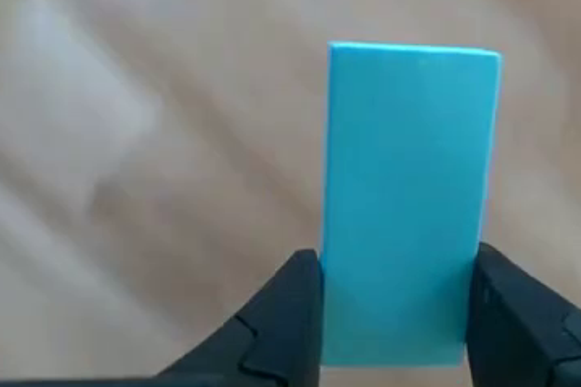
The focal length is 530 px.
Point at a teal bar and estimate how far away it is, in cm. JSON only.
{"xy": [415, 93], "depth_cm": 9.0}
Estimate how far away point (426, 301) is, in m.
0.10
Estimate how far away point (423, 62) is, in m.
0.09
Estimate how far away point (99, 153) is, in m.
0.14
